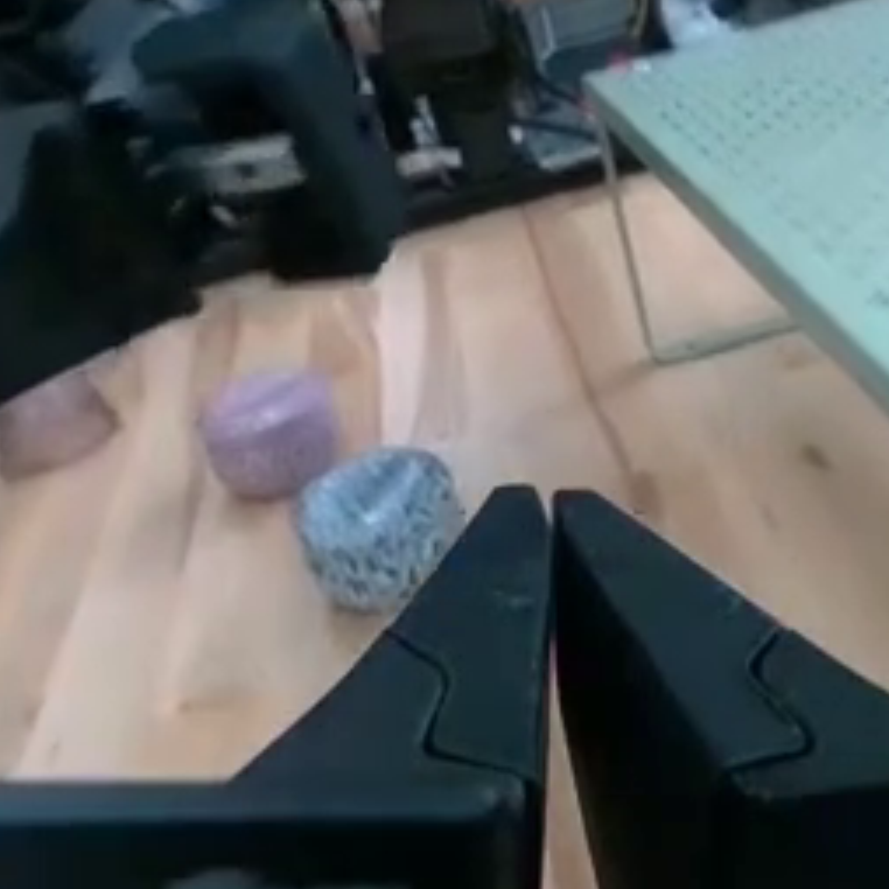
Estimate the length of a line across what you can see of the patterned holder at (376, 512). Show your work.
Real span ≈ 6.0 cm
Edge pixels: (320, 581), (438, 462)
Span in the image = √((438 - 320)² + (581 - 462)²) = 168 px
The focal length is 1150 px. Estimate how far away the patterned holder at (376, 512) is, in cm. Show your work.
Depth = focal length × real span / span in the image = 1150 × 6.0 / 168 = 41.1 cm
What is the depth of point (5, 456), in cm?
59.4
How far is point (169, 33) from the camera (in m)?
0.243
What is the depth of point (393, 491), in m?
0.409
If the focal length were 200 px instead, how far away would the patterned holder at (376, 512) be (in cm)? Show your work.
Depth = focal length × real span / span in the image = 200 × 6.0 / 168 = 7.1 cm
